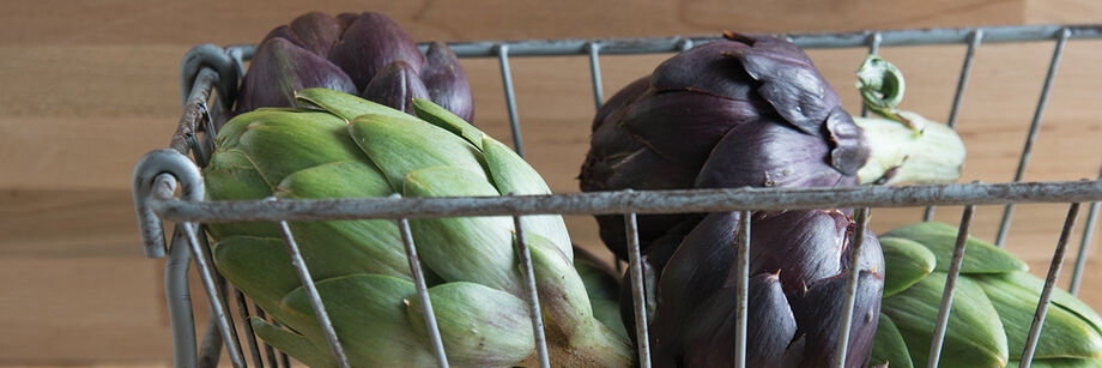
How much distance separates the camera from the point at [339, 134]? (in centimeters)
41.7 cm
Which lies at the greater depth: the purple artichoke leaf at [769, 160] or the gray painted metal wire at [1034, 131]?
The gray painted metal wire
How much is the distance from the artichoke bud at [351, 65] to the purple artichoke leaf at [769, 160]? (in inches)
6.2 in
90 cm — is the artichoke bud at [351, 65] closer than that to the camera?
Yes
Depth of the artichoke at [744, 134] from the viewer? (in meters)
0.448 m
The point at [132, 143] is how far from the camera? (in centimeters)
72.1 cm
